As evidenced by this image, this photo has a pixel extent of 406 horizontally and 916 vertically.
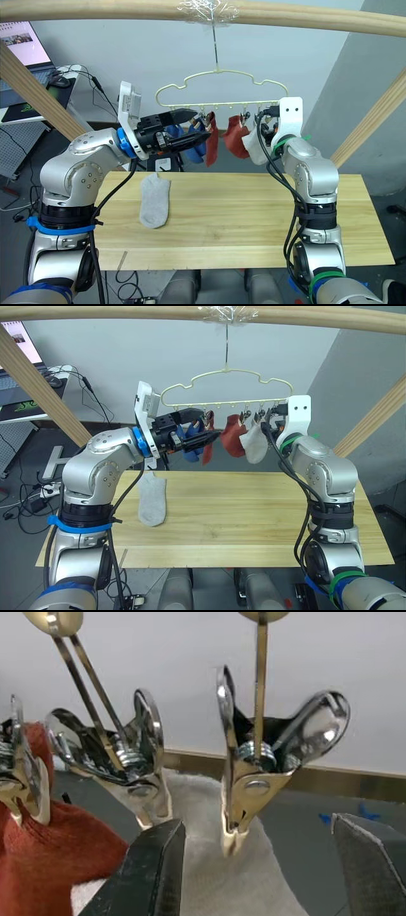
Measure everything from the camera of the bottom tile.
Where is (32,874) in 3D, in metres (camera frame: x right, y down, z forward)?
(-0.057, 0.037, 0.140)

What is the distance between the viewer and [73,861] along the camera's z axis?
0.452ft

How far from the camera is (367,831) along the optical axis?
86mm

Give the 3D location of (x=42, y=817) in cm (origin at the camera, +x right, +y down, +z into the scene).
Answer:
(-4.8, 1.6, 12.8)

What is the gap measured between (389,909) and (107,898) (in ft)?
0.159

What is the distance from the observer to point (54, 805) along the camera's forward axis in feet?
0.436

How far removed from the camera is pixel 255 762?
113mm

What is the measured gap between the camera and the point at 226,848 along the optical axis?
5.86 inches

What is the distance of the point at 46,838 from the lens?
132 mm

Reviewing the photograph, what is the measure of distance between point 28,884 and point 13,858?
11mm

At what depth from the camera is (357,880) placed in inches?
3.50

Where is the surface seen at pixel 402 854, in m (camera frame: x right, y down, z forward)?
(0.036, 0.017, 0.074)

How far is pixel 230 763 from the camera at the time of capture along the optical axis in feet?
0.390

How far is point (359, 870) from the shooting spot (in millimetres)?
87
